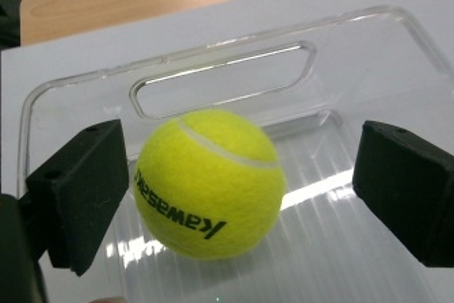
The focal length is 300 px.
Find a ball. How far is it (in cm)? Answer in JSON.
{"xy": [209, 184], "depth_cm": 10.5}
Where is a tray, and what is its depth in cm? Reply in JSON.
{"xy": [369, 286], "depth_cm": 14.9}
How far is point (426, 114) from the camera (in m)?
0.189
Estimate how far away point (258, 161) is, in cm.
11.4
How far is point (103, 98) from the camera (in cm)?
12.8
